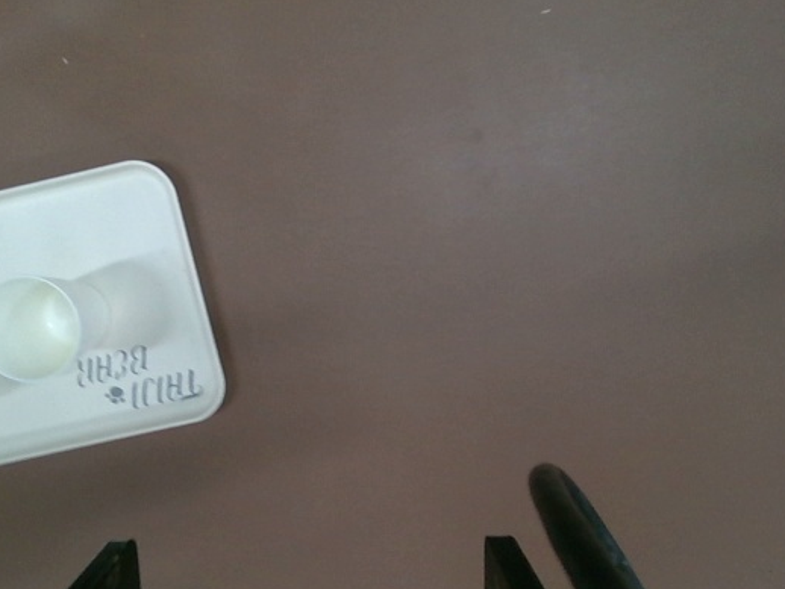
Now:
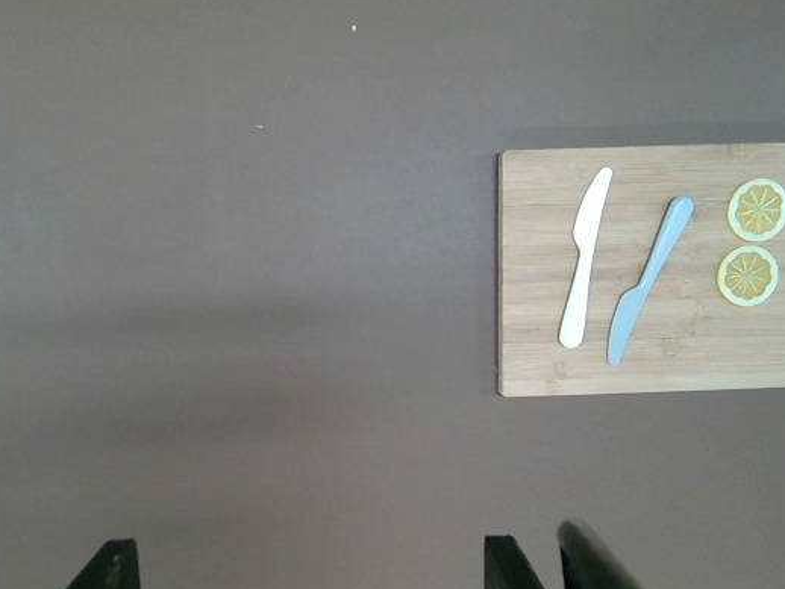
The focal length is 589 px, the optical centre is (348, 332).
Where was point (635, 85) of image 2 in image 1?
out of view
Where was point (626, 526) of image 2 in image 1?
out of view
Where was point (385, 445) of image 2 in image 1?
[752, 357]
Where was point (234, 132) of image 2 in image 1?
[519, 28]
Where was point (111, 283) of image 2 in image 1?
[406, 242]
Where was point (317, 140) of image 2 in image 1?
[618, 13]
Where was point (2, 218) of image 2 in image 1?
[266, 196]
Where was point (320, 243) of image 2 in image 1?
[641, 136]
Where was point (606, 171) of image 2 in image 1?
out of view
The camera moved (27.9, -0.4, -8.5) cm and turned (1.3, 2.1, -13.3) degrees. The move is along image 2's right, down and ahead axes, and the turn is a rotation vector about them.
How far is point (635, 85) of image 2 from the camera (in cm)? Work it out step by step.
In image 1: out of view, so can't triangulate
Depth by eye: about 55.6 cm
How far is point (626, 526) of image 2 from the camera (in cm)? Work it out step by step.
In image 1: out of view, so can't triangulate
Depth by eye: about 61.4 cm
